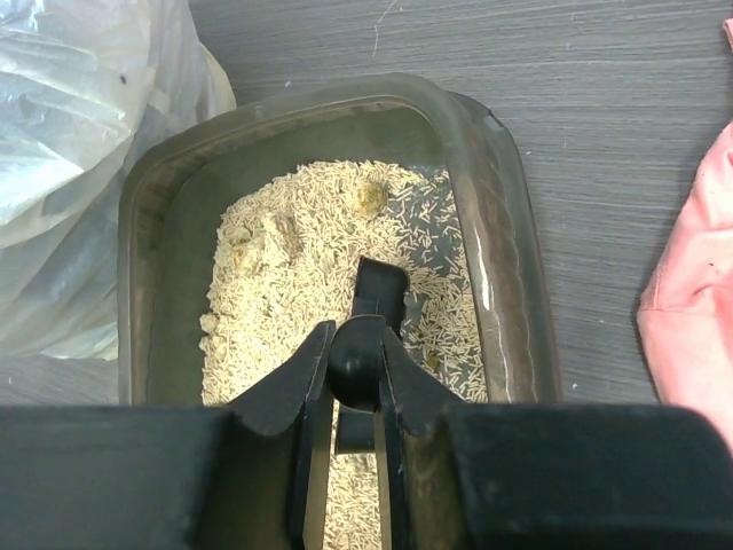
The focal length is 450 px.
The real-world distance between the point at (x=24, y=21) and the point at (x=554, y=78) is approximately 29.2cm.
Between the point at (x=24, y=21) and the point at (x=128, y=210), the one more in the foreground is the point at (x=24, y=21).
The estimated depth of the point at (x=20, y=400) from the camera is 43.7cm.
